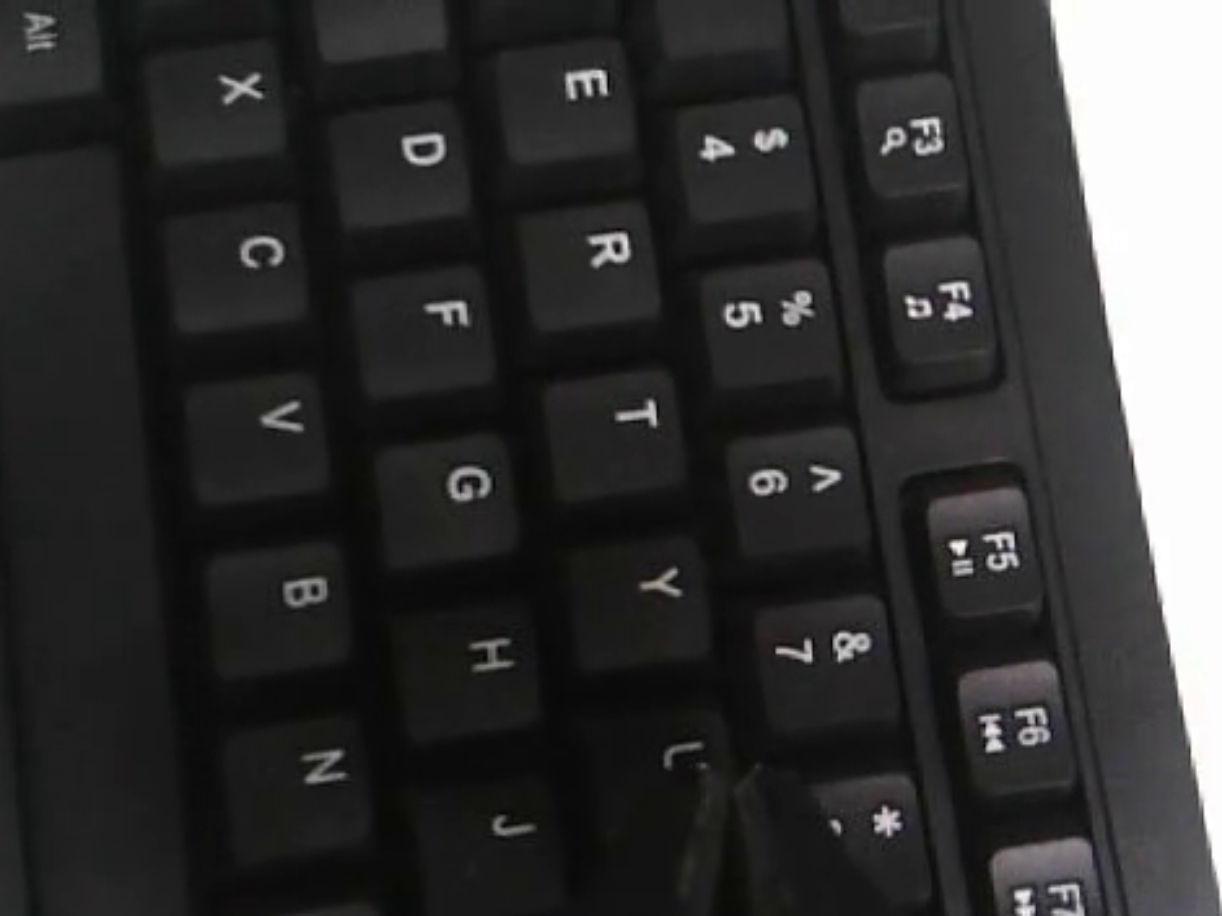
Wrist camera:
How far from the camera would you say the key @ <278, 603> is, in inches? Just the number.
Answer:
5.3
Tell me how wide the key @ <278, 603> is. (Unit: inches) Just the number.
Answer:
0.5
